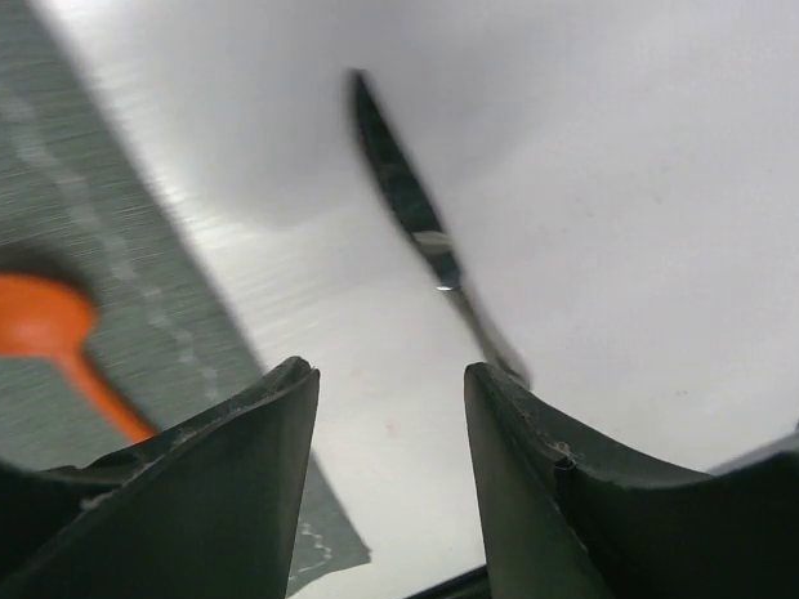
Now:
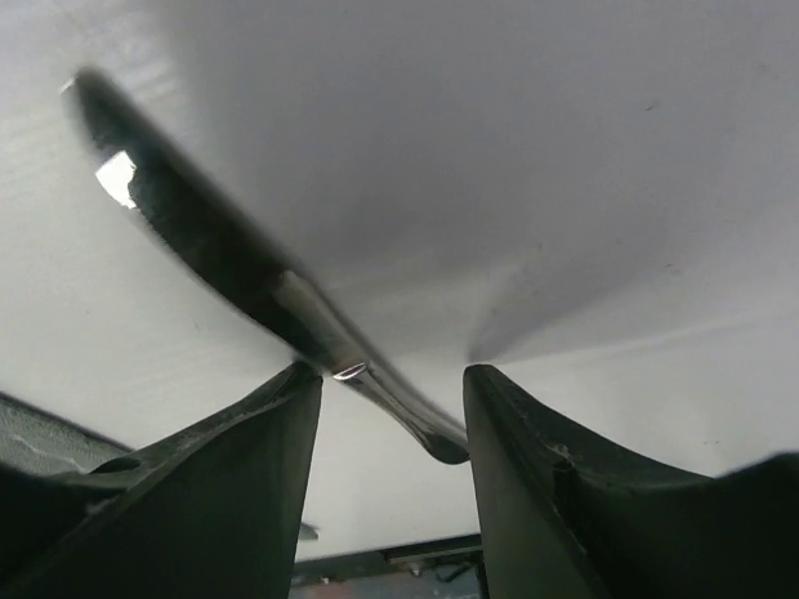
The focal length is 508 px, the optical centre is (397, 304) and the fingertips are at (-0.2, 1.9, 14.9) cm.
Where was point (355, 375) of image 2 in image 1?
[450, 289]
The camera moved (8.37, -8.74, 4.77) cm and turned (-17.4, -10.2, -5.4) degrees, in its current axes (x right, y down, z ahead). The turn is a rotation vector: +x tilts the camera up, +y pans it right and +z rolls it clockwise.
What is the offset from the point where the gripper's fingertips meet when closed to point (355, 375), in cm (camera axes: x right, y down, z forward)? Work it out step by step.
Same point in image 1: (450, 289)
Lens distortion: small
Without the rotation = (450, 289) rotated by (17.4, 10.2, 5.4) degrees = (560, 135)
Disparity in y = 135 − 375 = -240 px
Pixels from centre = 135 − 304 = -169 px
Depth = (focal length × move down − pixels from centre × move ahead) ÷ disparity = (508 × (-8.74) − (-169) × 4.77) ÷ (-240) = (-4439.92 − (-806.13)) ÷ (-240) = -3633.79 ÷ (-240) = 15.1 cm
Right of the camera = (x − centre x) × depth ÷ focal length = (355 − 397) × 15.1 ÷ 508 = -1.2 cm
Down from the camera = (y − centre y) × depth ÷ focal length = (375 − 304) × 15.1 ÷ 508 = 2.1 cm
From the fingertips = (right, down, depth) − fingertips = (-1.2, 2.1, 15.1) − (-0.2, 1.9, 14.9) = (-1.0, 0.2, 0.2) cm
If I closed now, would that point be between the fingertips? yes
